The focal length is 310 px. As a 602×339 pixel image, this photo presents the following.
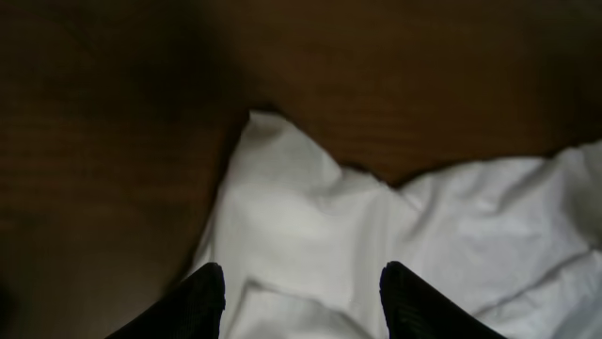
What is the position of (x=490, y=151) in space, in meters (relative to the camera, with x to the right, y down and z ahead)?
(0.221, -0.022, 0.359)

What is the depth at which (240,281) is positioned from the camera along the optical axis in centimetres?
23.9

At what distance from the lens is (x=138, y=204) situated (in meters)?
0.220

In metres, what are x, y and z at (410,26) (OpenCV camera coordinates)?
(0.119, -0.159, 0.337)

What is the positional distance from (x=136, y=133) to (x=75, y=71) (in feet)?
0.193

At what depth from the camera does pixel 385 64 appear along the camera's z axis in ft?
1.040

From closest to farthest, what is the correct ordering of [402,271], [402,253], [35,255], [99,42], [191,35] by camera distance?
1. [402,271]
2. [35,255]
3. [99,42]
4. [191,35]
5. [402,253]

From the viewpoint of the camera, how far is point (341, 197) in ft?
0.919

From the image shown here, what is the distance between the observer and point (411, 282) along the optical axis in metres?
0.076

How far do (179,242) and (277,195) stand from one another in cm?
8.3

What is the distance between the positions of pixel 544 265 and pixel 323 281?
0.297 m

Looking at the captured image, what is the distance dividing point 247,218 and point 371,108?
161mm

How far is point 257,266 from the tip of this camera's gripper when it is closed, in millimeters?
160

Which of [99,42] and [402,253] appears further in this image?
[402,253]

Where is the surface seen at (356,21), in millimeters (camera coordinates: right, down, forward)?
(55, -152, 310)

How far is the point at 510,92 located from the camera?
0.385m

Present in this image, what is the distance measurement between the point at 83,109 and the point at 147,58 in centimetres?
5.9

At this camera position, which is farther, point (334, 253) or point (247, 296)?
point (334, 253)

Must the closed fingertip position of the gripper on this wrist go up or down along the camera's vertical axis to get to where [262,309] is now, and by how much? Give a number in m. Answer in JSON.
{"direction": "down", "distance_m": 0.077}

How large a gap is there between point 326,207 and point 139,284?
0.156 metres

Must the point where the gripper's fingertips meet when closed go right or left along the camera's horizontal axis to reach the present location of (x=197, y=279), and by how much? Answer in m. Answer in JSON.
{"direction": "left", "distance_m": 0.026}

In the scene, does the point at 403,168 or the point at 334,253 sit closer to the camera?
the point at 334,253

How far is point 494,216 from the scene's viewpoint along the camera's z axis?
1.140 feet

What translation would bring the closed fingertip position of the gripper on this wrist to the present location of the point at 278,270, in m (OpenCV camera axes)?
(-0.019, 0.049, 0.156)

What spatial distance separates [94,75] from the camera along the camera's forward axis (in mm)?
219

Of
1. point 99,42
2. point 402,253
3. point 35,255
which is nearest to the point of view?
point 35,255

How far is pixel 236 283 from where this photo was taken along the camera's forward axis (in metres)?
0.238
